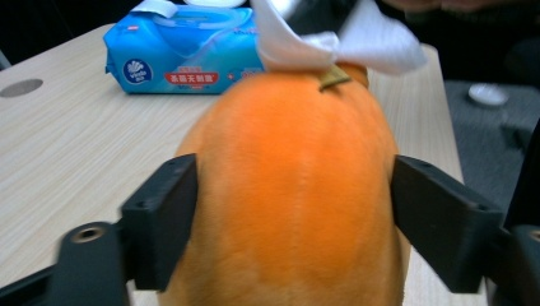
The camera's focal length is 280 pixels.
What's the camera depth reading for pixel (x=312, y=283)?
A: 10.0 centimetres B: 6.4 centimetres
B: 6.4 centimetres
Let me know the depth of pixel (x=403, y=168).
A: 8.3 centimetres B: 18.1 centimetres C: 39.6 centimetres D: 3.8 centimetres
A: 8.3 centimetres
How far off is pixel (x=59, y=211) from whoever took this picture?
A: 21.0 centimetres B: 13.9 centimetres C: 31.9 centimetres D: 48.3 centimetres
A: 21.0 centimetres
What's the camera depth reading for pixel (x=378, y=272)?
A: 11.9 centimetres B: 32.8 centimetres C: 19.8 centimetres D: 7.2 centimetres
D: 7.2 centimetres
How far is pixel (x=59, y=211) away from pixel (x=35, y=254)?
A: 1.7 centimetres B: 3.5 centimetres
B: 3.5 centimetres
